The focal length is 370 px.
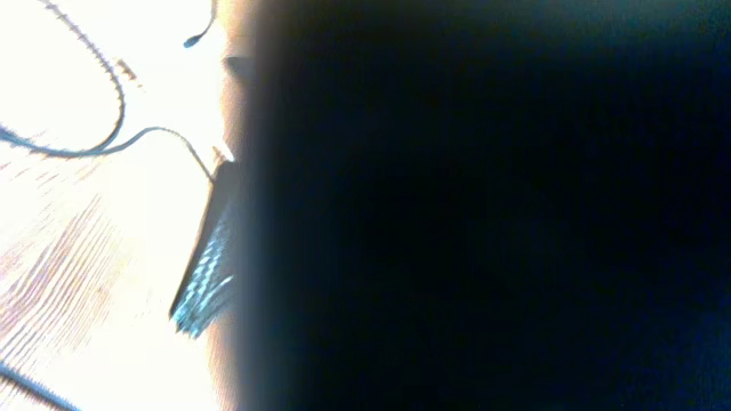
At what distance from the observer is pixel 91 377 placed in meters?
0.270

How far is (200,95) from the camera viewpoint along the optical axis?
55.9 centimetres

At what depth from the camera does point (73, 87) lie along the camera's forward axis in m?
0.344

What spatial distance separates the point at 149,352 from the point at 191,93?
0.368 m

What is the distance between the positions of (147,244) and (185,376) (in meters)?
0.132

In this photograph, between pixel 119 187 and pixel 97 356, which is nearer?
pixel 97 356

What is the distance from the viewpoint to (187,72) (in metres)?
0.550

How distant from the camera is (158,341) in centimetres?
33.5

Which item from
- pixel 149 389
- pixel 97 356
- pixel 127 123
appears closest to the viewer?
pixel 97 356

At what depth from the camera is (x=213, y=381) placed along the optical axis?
38.2cm

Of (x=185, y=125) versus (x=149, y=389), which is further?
(x=185, y=125)

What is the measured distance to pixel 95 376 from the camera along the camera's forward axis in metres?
0.272

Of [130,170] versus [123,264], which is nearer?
[123,264]

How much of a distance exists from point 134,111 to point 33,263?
0.692ft

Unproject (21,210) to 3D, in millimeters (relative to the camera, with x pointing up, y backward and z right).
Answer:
(-3, -263, -248)

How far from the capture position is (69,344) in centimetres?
26.2

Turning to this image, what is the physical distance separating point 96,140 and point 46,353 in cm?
19.3

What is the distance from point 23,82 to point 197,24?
14.75 inches

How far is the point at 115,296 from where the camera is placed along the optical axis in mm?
310

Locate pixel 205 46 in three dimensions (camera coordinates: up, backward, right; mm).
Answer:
(272, -624, -274)

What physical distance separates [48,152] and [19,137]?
21 millimetres

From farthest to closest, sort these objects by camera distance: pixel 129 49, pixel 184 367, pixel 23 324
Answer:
pixel 129 49, pixel 184 367, pixel 23 324

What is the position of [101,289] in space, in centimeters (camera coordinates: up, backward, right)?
(-6.8, -30.0, -21.7)
